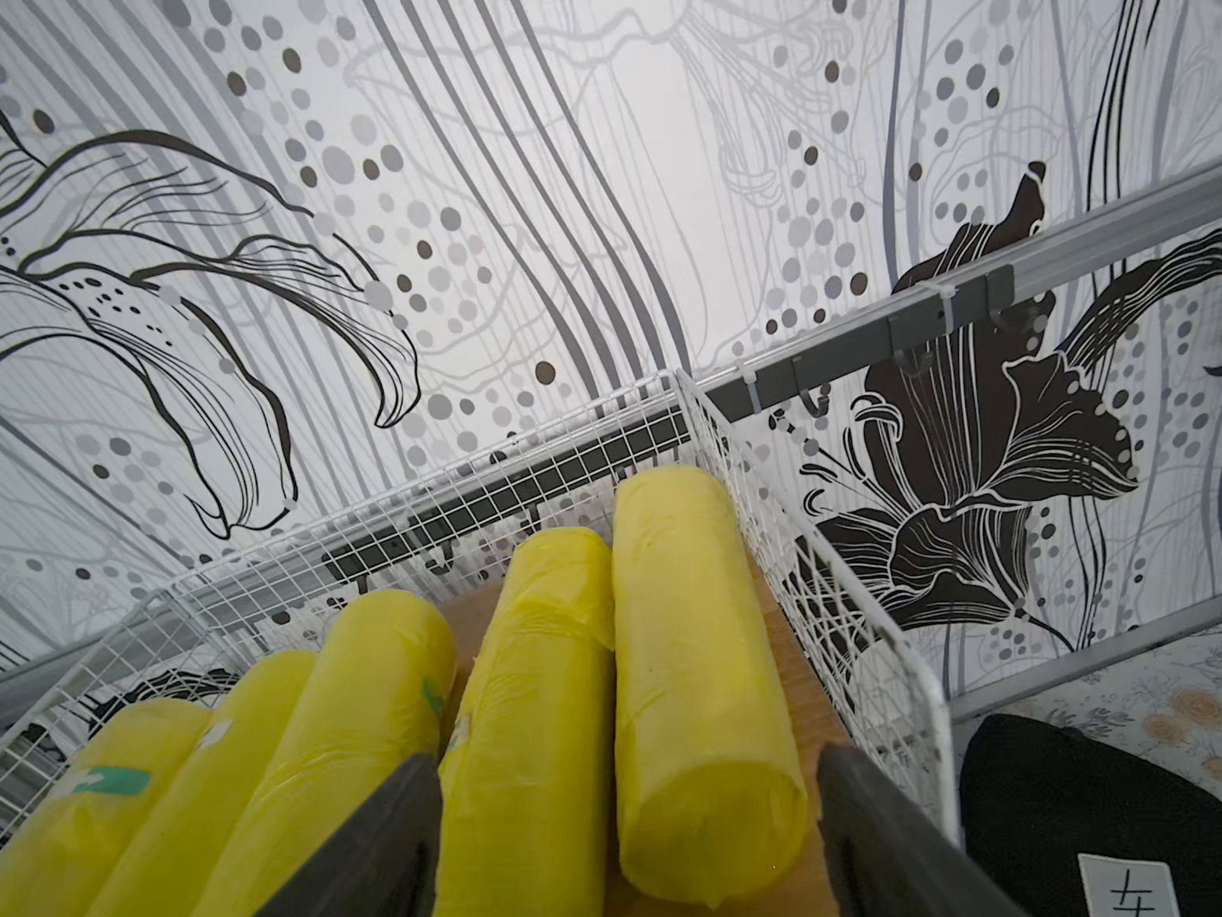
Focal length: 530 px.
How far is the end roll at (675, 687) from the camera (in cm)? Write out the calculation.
Actual size ≈ 4.6 cm
Endpoints: (616, 690), (781, 684)
Apparent size = √((781 − 616)² + (690 − 684)²) = 165 px
Distance = focal length × actual size ÷ apparent size = 530 × 4.6 ÷ 165 = 14.8 cm
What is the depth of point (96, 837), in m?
0.179
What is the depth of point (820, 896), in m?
0.133
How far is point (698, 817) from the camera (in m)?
0.123
